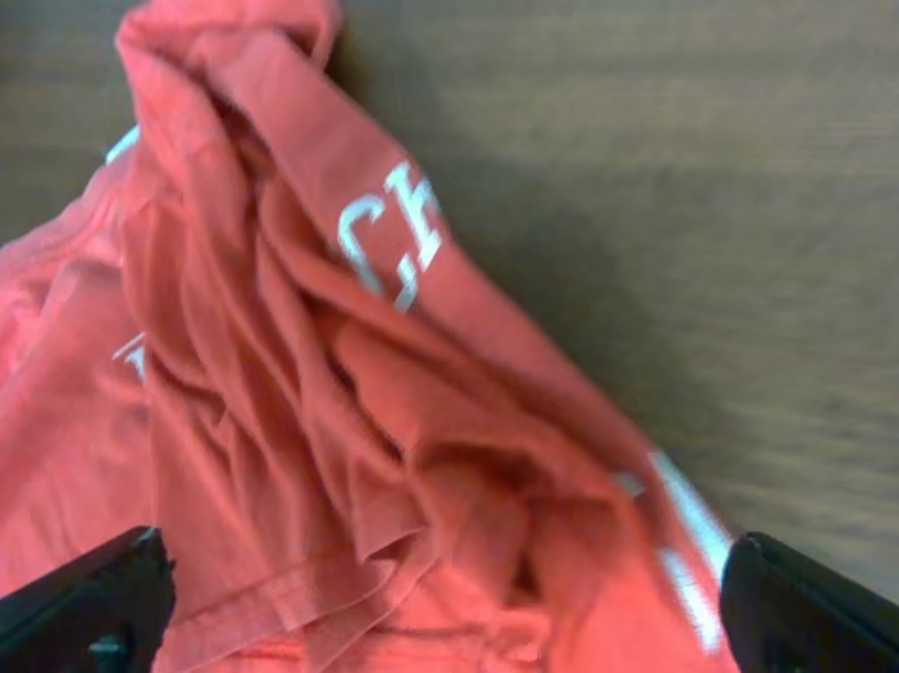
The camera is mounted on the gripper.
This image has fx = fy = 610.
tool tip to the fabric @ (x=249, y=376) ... 11.8cm
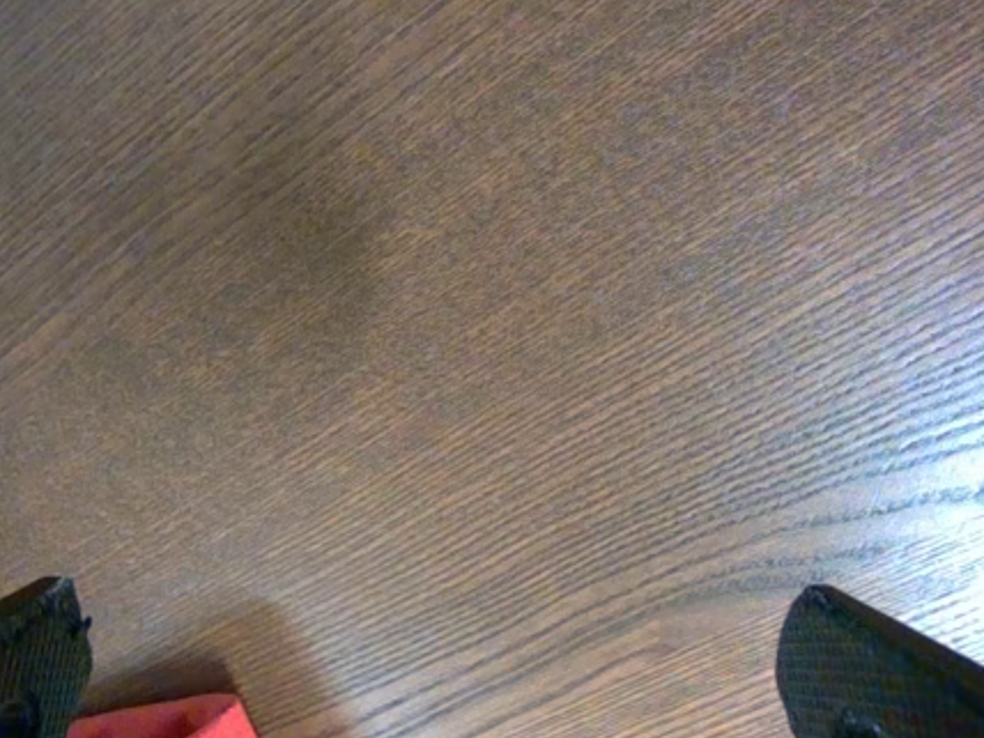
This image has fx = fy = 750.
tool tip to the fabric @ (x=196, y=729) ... 18.3cm
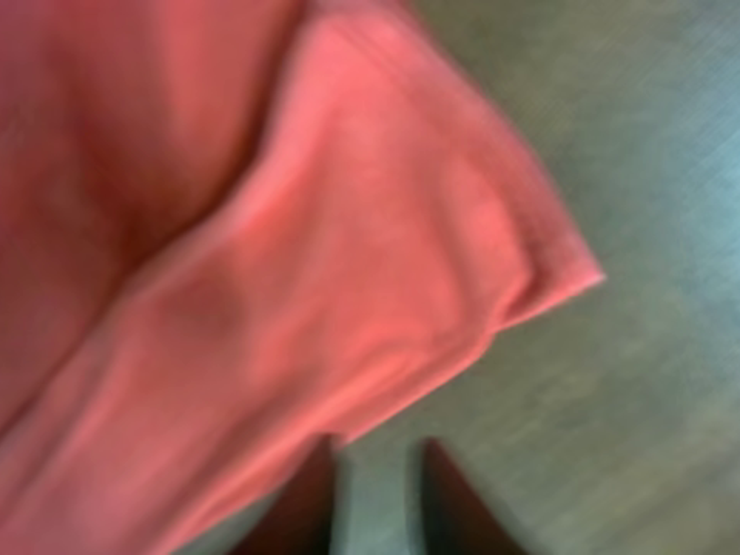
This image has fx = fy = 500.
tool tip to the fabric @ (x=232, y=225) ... 17.0cm
